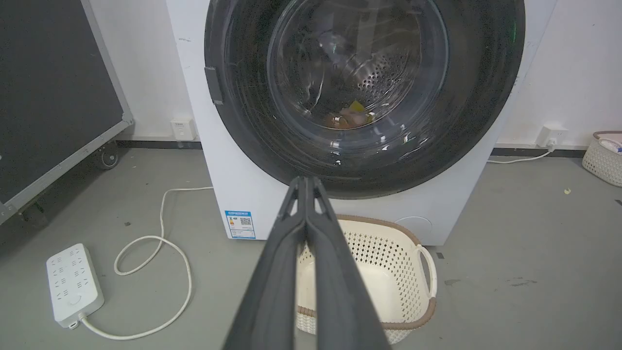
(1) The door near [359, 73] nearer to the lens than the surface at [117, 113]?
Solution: yes
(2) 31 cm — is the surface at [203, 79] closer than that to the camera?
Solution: no
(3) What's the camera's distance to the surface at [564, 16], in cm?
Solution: approx. 78 cm
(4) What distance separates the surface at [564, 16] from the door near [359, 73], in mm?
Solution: approx. 957 mm
